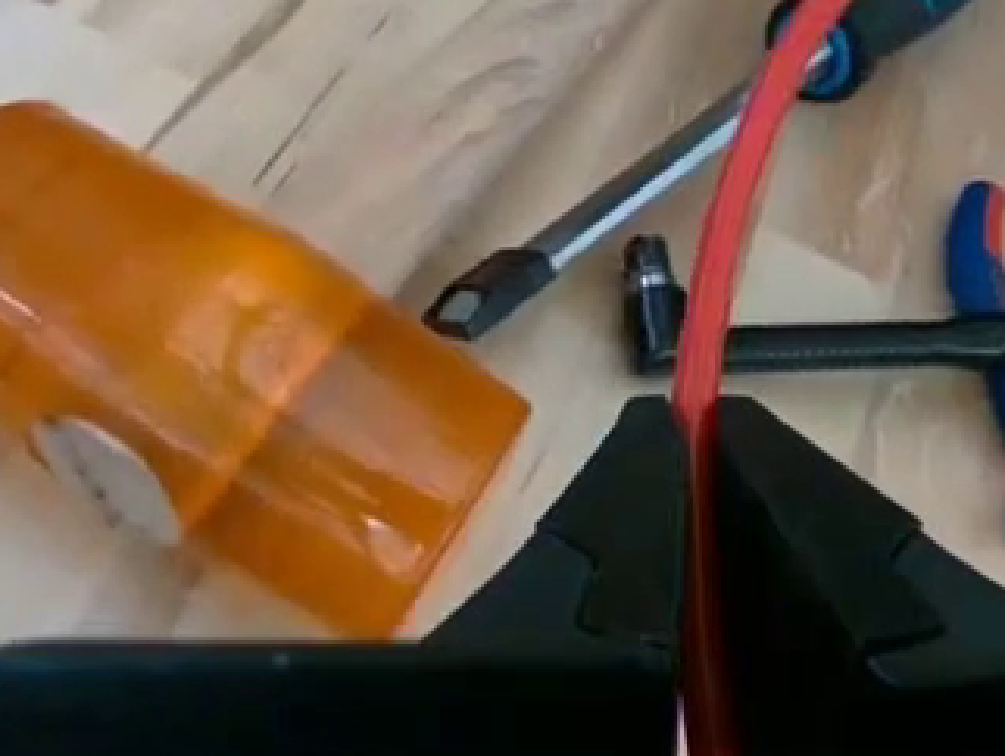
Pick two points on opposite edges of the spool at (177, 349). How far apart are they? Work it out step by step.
True size ~ 4.8 cm
Opposite edges: (88, 495), (258, 219)
Size in the image = sqrt((258 - 88)**2 + (495 - 219)**2) = 324 px
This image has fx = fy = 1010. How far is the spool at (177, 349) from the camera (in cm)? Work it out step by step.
Depth = focal length * true size / size in the image = 1010 * 4.8 / 324 = 15.0 cm
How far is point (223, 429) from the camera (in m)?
0.14
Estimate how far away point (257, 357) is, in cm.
14.8
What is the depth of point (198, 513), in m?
0.14
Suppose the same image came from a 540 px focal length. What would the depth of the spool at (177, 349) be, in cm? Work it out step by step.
Depth = focal length * true size / size in the image = 540 * 4.8 / 324 = 8.0 cm
